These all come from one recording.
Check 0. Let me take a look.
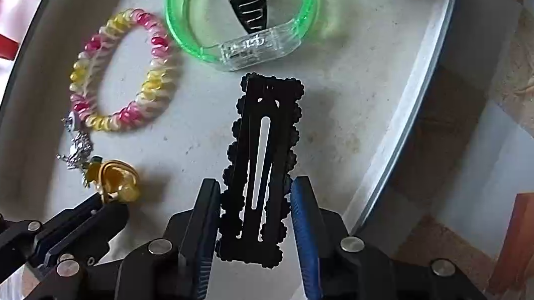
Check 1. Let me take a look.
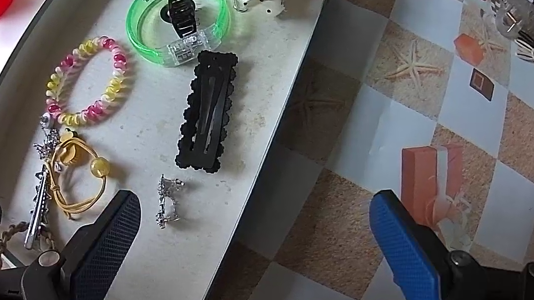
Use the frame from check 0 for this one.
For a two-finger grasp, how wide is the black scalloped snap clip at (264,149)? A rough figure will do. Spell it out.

twenty-five millimetres

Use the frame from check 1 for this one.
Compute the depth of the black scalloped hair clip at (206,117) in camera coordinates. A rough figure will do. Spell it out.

one hundred ninety-four millimetres

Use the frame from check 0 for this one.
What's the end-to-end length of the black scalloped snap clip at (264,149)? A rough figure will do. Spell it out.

seventy-eight millimetres

